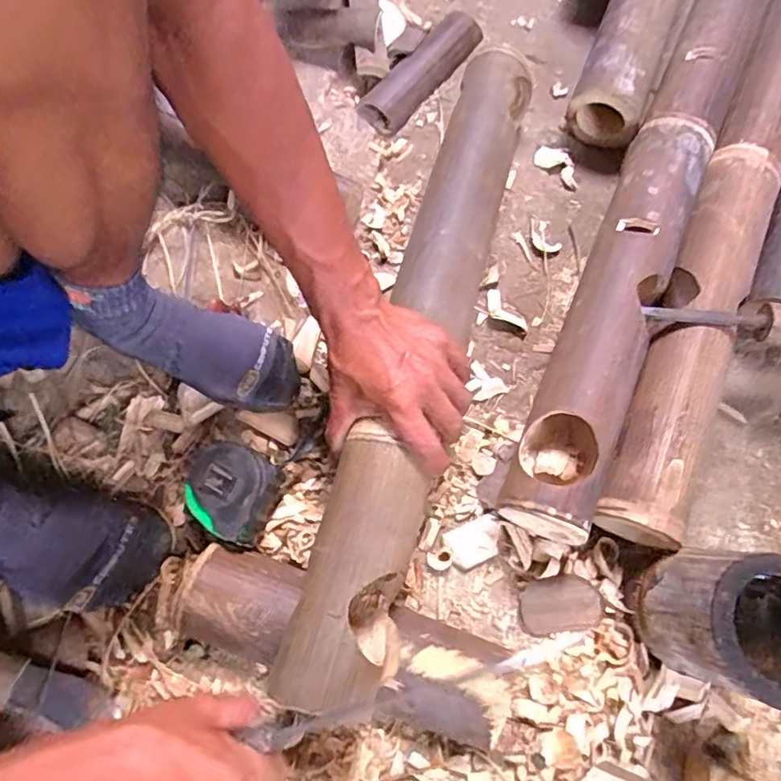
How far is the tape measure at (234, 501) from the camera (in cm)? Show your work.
Endpoints: (252, 448), (207, 532)
Physical size ~ 8.6 cm
Size in pixels = sqrt((252 - 207)**2 + (532 - 448)**2) = 95 px
Focal length ~ 560 px
Depth = focal length * physical size / size in pixels = 560 * 8.6 / 95 = 50.7 cm
